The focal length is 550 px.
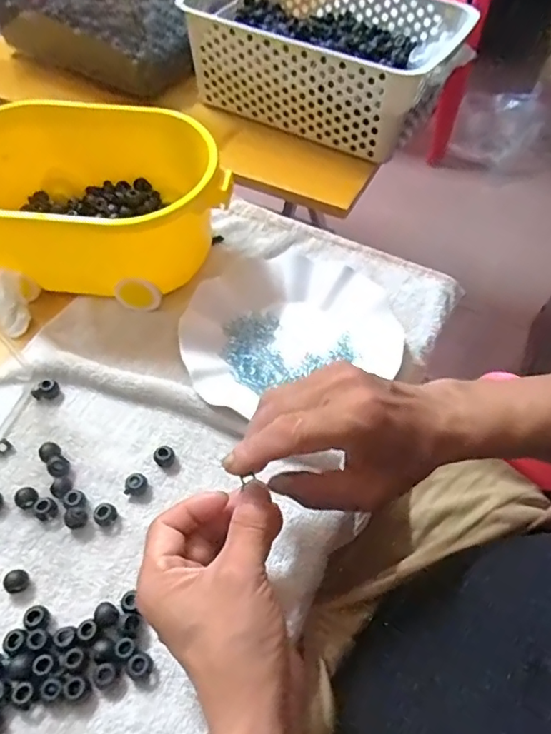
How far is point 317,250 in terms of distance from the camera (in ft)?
1.835

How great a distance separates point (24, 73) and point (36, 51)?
34 millimetres

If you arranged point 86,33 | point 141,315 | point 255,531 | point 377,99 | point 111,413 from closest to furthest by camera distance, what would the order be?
point 255,531 < point 111,413 < point 141,315 < point 377,99 < point 86,33

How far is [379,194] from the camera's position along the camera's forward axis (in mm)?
1334

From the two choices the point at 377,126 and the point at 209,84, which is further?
the point at 209,84

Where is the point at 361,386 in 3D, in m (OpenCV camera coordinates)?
(0.047, 0.011, 0.302)

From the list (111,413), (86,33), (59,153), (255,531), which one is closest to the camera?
(255,531)

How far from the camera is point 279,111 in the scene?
2.228 feet

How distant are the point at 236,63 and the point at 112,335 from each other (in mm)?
381

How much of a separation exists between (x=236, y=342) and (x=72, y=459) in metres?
0.162

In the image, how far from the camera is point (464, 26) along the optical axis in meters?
0.666

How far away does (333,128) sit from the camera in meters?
0.656

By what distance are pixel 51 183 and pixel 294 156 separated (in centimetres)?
29.9

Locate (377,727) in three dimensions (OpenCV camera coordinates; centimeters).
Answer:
(6.6, 23.3, 34.4)

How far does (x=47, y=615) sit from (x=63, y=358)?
201mm

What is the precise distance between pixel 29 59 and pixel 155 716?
32.00 inches

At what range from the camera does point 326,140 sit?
0.675 m

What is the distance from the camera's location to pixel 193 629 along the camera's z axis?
26.6 centimetres

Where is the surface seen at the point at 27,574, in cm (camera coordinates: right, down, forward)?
(-16.5, 13.8, 36.1)

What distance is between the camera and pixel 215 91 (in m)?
0.707

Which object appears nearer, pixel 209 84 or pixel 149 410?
pixel 149 410

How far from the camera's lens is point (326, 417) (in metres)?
0.294

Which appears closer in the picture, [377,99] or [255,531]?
[255,531]
